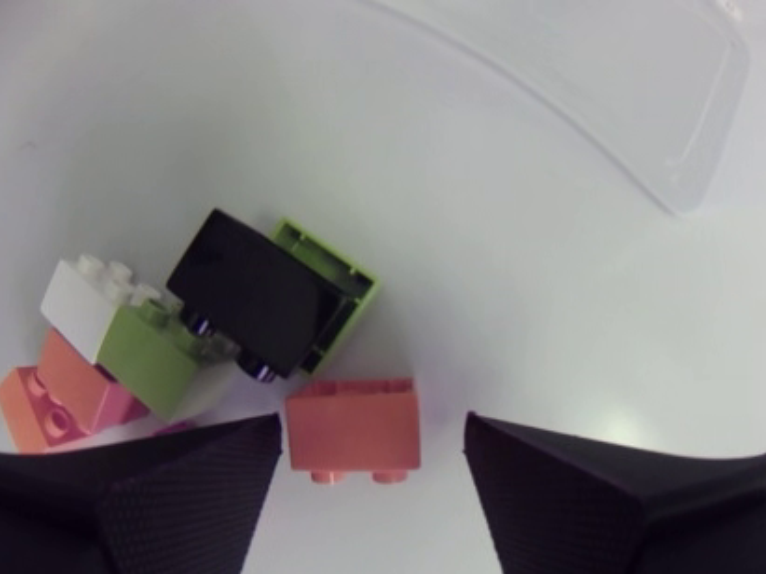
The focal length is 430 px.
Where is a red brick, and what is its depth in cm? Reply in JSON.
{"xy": [353, 429], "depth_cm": 10.7}
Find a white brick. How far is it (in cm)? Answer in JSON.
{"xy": [94, 293], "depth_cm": 10.4}
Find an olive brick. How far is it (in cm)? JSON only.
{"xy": [155, 355], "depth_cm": 10.1}
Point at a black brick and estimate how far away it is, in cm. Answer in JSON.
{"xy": [250, 295], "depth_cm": 7.6}
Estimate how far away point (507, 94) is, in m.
0.13
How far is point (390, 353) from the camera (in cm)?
12.8
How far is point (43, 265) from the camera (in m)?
0.14
